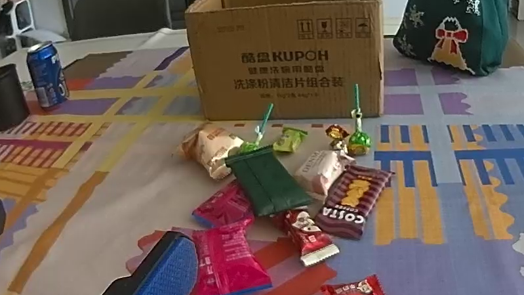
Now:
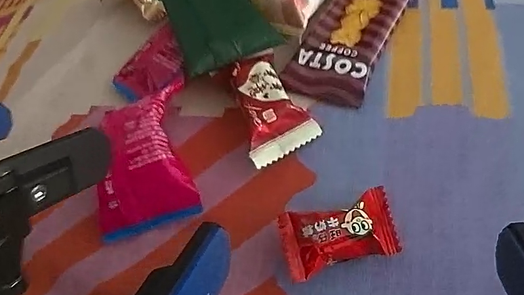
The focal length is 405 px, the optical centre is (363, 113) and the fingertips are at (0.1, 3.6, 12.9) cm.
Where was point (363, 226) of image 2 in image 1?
[368, 288]
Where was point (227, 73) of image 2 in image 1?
[282, 216]
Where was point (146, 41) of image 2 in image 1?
[218, 191]
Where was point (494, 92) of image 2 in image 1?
[436, 231]
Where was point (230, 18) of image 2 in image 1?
[280, 185]
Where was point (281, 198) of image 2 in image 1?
[318, 282]
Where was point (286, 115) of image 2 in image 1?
[320, 240]
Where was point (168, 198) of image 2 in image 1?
[250, 279]
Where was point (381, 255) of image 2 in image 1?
out of view
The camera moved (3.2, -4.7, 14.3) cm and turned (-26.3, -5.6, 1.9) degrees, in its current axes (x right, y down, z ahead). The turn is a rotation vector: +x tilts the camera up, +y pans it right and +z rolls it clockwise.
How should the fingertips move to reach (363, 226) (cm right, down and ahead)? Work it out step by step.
In image 1: (368, 288)
Lens distortion: too large to triangulate
Estimated depth ≈ 13.8 cm
Right of the camera = (x - centre x) * depth / focal length = (363 - 363) * 13.8 / 405 = 0.0 cm
Down from the camera = (y - centre y) * depth / focal length = (226 - 113) * 13.8 / 405 = 3.9 cm
From the fingertips = (right, down, depth) - fingertips = (0.0, 3.9, 13.8) - (0.1, 3.6, 12.9) = (-0.1, 0.3, 0.9) cm
Between the fingers? maybe
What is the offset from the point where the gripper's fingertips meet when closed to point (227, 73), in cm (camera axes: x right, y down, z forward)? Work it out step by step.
In image 1: (282, 216)
Lens distortion: small
Corrected for the turn = (282, 216) rotated by (26.3, 5.6, -1.9) degrees = (324, 28)
Parallax in x = 324 - 227 = 97 px
Pixels from centre = 324 - 363 = -39 px
Depth = (focal length * move right - pixels from centre * move ahead) / parallax = (405 * 3.2 - (-39) * 14.3) / 97 = (1296 - (-557.7)) / 97 = 1853.7 / 97 = 19.1 cm
Right of the camera ≈ -6.7 cm
Down from the camera ≈ -2.0 cm
From the fingertips = (right, down, depth) - fingertips = (-6.7, -2.0, 19.1) - (0.1, 3.6, 12.9) = (-6.8, -5.6, 6.2) cm
Between the fingers? no
